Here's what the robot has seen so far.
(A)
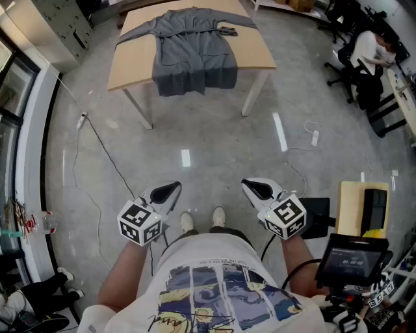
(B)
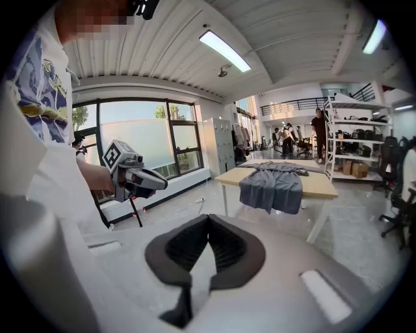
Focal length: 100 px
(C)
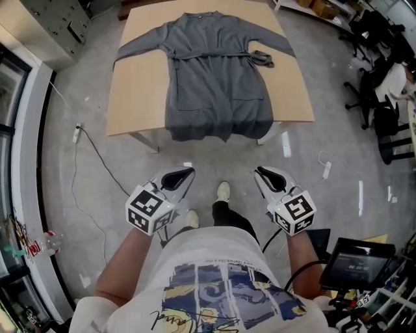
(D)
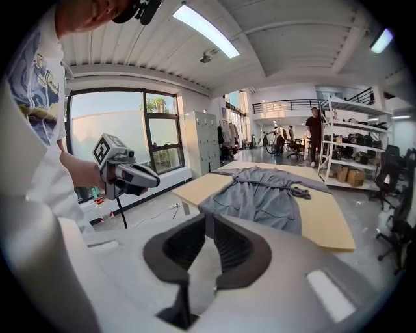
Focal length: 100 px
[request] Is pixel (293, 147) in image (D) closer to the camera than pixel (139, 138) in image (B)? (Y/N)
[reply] N
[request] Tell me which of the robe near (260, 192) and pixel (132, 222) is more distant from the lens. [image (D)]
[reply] Pixel (132, 222)
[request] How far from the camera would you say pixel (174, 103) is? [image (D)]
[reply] 8.1 ft
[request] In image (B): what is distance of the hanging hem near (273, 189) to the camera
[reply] 2.0 ft
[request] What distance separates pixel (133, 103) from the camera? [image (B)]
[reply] 5.8 ft
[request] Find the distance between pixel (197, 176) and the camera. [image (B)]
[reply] 9.3 ft
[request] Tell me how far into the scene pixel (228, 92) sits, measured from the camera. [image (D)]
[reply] 9.0 ft
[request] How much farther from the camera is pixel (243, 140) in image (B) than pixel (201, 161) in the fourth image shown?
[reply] 4.3 ft
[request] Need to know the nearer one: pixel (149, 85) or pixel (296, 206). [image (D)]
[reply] Pixel (296, 206)
